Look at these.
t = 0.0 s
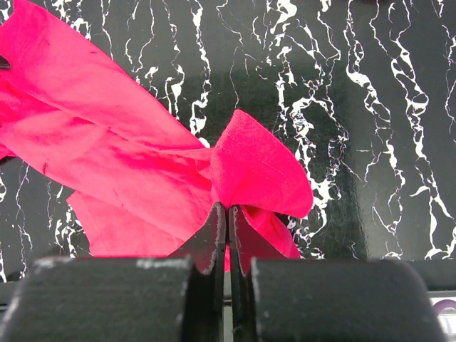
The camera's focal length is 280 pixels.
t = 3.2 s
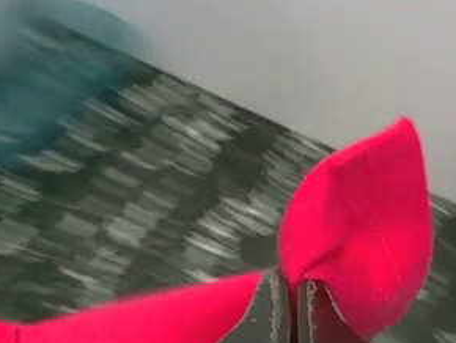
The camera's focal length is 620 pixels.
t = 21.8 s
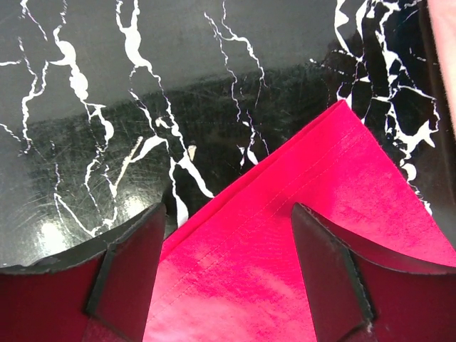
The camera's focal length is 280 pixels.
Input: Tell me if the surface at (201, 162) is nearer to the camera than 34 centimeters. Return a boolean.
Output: true
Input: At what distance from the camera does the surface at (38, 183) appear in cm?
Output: 15.0
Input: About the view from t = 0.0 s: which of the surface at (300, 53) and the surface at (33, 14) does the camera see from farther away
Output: surface at (33, 14)
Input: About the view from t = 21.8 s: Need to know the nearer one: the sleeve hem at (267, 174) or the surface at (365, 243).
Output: surface at (365, 243)
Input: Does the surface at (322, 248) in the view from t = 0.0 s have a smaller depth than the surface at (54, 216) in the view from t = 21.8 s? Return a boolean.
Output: false
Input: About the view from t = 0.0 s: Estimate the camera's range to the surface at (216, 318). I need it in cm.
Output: 6.1
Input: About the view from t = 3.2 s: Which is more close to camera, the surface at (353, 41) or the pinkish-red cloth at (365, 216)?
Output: pinkish-red cloth at (365, 216)
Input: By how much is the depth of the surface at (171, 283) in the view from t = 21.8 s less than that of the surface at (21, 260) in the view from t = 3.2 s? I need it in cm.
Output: 60.4
